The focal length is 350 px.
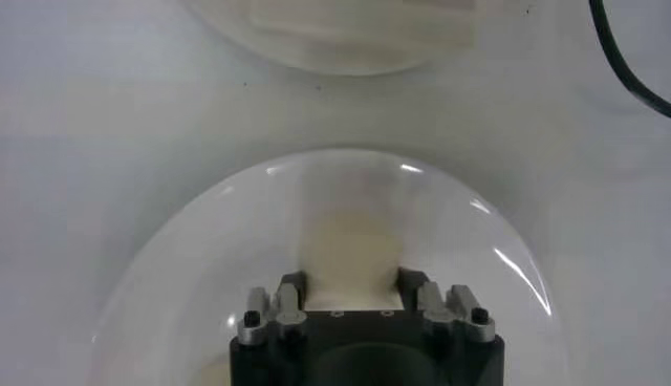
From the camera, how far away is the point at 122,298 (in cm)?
20.5

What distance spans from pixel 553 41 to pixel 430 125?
0.131 metres

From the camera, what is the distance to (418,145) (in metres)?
0.263

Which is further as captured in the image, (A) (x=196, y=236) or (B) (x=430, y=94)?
(B) (x=430, y=94)

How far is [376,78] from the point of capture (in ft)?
0.854

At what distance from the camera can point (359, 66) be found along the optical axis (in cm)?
24.1

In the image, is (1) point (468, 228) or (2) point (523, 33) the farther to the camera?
(2) point (523, 33)

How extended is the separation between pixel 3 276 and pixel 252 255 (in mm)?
158

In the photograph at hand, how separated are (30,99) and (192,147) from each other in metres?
0.108

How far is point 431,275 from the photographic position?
252mm

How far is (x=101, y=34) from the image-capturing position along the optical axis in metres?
0.234

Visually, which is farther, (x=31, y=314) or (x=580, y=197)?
(x=580, y=197)

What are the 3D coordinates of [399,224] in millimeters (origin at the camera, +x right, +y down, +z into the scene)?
(44, 18, 246)

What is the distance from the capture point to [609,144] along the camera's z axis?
288 millimetres

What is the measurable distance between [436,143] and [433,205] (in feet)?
0.175

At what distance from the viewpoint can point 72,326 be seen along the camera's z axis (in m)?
0.224

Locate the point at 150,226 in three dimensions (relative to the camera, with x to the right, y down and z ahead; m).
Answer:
(-0.127, 0.018, 0.233)

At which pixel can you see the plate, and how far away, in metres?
[168,262], 0.213 metres
